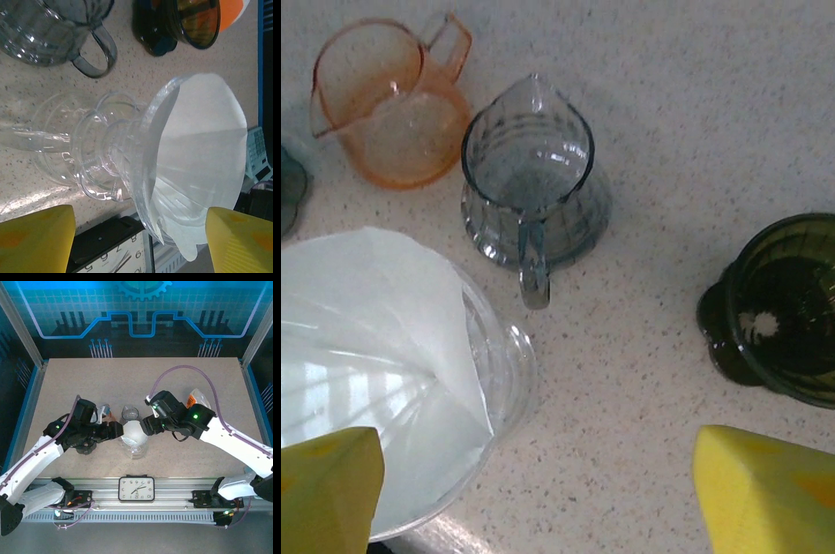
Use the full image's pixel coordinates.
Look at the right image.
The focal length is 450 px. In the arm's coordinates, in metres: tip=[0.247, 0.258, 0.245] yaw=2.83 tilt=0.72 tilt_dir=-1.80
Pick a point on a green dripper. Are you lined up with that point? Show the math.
Green dripper: pixel (818, 306)
Spot straight below the gripper: (558, 415)
Error right in the image ≈ 0.170 m
Error up in the image ≈ 0.067 m
Image right, in the arm's axes = (cos(yaw), sin(yaw)) = (cos(2.83), sin(2.83)) = (-0.952, 0.307)
Image up, in the arm's axes = (-sin(yaw), cos(yaw)) = (-0.307, -0.952)
Move = error right × image right + error up × image up = 0.170 × (-0.952, 0.307) + 0.067 × (-0.307, -0.952) = (-0.182, -0.012) m
Target = tip + move = (0.247, 0.258) + (-0.182, -0.012) = (0.065, 0.246) m
Length of the move = √((-0.182)² + (-0.012)²) = 0.182 m
Lined up (within 0.02 m)? 0.182 ≥ 0.02, so no
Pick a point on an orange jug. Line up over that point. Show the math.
Orange jug: pixel (397, 110)
Spot straight below the gripper: (558, 415)
Error right in the image ≈ -0.130 m
Error up in the image ≈ 0.246 m
Image right, in the arm's axes = (cos(yaw), sin(yaw)) = (cos(2.83), sin(2.83)) = (-0.952, 0.307)
Image up, in the arm's axes = (-sin(yaw), cos(yaw)) = (-0.307, -0.952)
Move = error right × image right + error up × image up = -0.130 × (-0.952, 0.307) + 0.246 × (-0.307, -0.952) = (0.048, -0.274) m
Target = tip + move = (0.247, 0.258) + (0.048, -0.274) = (0.295, -0.016) m
Length of the move = √(0.048² + (-0.274)²) = 0.278 m
Lined up to begin with (within 0.02 m)? 0.278 ≥ 0.02, so no
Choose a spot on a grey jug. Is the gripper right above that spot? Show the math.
Grey jug: pixel (528, 189)
Spot straight below the gripper: (558, 415)
Error right in the image ≈ -0.020 m
Error up in the image ≈ 0.169 m
Image right, in the arm's axes = (cos(yaw), sin(yaw)) = (cos(2.83), sin(2.83)) = (-0.952, 0.307)
Image up, in the arm's axes = (-sin(yaw), cos(yaw)) = (-0.307, -0.952)
Move = error right × image right + error up × image up = -0.020 × (-0.952, 0.307) + 0.169 × (-0.307, -0.952) = (-0.033, -0.167) m
Target = tip + move = (0.247, 0.258) + (-0.033, -0.167) = (0.214, 0.091) m
Length of the move = √((-0.033)² + (-0.167)²) = 0.170 m
Lined up (within 0.02 m)? 0.170 ≥ 0.02, so no
